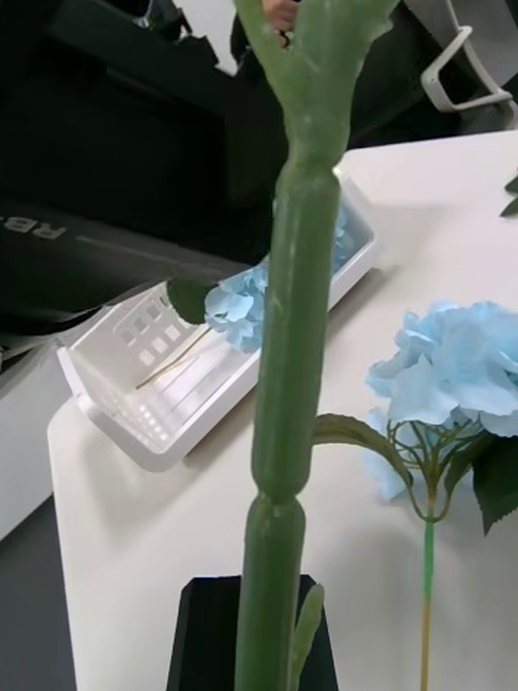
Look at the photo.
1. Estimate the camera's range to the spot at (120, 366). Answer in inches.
30.8 in
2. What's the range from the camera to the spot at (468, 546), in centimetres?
34.1 cm
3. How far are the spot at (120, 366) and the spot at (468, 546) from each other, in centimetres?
54.9 cm
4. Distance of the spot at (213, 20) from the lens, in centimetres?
211.1 cm
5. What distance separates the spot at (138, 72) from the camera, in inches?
5.0 in
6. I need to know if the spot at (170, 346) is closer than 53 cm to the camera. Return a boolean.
false
